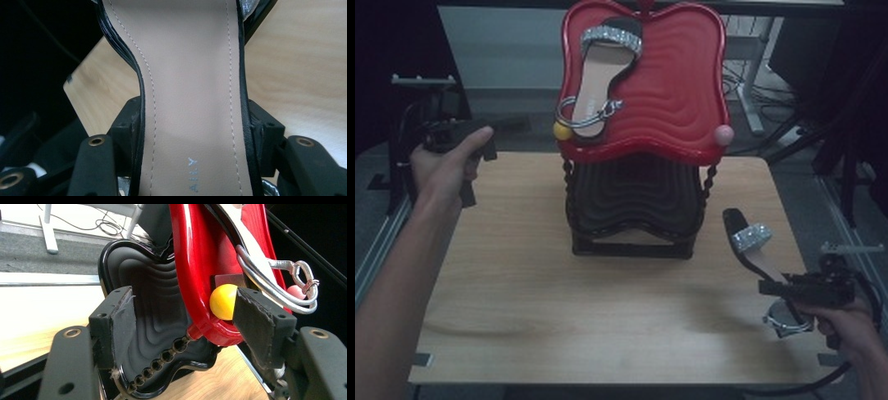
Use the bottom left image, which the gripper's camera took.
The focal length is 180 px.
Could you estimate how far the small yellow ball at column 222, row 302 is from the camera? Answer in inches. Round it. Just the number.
6

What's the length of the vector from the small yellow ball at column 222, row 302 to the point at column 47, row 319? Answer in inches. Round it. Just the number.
16

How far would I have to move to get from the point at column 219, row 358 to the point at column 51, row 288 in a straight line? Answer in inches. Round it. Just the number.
21

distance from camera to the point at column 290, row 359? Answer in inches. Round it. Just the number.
3

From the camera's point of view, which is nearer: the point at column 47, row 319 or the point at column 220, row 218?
point at column 220, row 218

